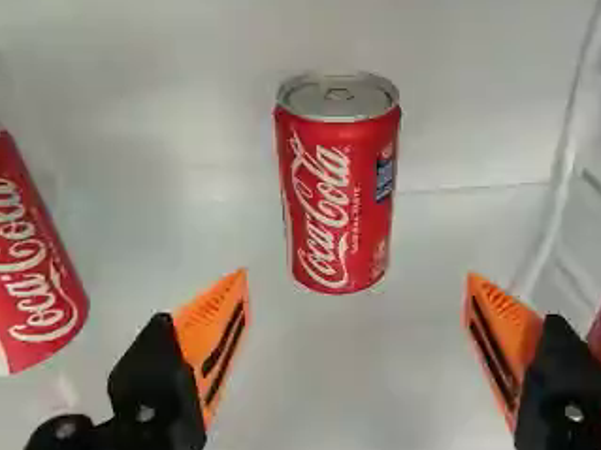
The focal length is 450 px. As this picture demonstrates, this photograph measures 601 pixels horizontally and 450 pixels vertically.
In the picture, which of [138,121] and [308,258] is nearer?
[308,258]

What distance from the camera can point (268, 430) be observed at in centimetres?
38.0

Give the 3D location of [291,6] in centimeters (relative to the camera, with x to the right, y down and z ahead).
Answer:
(-0.5, -12.7, 25.8)

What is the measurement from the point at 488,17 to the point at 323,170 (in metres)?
0.164

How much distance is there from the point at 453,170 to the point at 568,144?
0.089 metres

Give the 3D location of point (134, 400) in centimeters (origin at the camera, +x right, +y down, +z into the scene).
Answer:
(-4.2, 4.5, 12.4)

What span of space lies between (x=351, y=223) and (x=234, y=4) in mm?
147

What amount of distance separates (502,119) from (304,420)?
28.3 cm

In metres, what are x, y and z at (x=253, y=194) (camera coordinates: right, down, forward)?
(-0.033, -0.022, 0.335)

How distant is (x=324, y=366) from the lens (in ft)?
1.229

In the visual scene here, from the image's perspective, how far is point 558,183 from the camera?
33.2 cm

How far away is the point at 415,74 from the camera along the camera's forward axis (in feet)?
0.929

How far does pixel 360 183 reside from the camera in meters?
0.195

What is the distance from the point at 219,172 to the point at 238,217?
3.9 cm

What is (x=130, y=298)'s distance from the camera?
36.9 centimetres

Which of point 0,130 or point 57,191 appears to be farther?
point 57,191

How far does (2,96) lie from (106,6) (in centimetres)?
8.1

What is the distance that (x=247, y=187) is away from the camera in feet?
1.086

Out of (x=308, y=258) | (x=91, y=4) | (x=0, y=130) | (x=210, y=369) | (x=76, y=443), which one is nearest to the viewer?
(x=76, y=443)

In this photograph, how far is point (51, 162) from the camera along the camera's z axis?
1.038 feet

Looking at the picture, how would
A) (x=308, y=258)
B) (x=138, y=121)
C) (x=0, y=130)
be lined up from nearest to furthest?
1. (x=0, y=130)
2. (x=308, y=258)
3. (x=138, y=121)

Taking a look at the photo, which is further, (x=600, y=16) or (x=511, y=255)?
(x=511, y=255)

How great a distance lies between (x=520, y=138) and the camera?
1.027 feet
